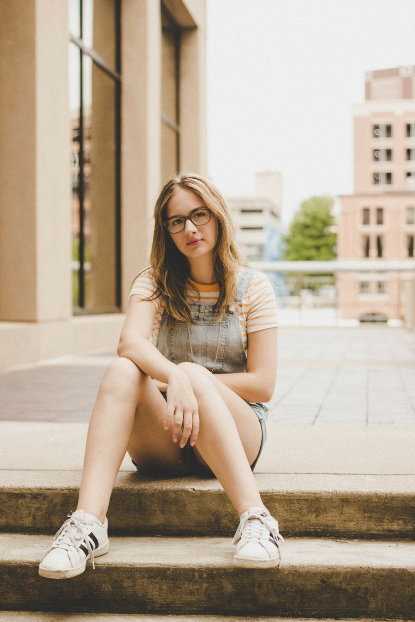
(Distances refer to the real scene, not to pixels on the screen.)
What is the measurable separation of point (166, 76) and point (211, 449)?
1285cm

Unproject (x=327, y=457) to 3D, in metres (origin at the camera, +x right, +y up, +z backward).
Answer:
(0.56, -0.68, -3.08)

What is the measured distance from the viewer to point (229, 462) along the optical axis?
2367 mm

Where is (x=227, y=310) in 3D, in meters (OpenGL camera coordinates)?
(0.08, 0.00, -2.79)

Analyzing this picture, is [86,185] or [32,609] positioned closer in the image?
[32,609]

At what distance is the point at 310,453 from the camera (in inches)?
125

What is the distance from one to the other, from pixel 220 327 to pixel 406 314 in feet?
49.9

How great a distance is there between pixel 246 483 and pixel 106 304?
873 cm

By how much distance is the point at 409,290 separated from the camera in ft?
53.6

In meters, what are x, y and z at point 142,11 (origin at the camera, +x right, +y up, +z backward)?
(-1.09, 4.99, -11.02)

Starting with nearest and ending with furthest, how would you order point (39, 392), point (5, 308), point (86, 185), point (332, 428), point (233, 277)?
1. point (233, 277)
2. point (332, 428)
3. point (39, 392)
4. point (5, 308)
5. point (86, 185)

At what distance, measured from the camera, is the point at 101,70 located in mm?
10500

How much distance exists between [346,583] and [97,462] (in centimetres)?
97

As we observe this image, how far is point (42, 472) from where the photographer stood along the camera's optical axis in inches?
112

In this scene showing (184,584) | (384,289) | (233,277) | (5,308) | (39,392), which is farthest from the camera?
(384,289)

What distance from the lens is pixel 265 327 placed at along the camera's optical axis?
2.73 metres

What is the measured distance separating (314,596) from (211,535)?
0.50 metres

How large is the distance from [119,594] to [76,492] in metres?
0.47

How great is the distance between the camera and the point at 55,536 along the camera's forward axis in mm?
2289

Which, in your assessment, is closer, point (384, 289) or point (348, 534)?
point (348, 534)

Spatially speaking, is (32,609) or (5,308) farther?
(5,308)

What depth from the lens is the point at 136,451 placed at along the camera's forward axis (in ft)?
8.88

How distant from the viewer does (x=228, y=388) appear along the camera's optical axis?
2627 mm
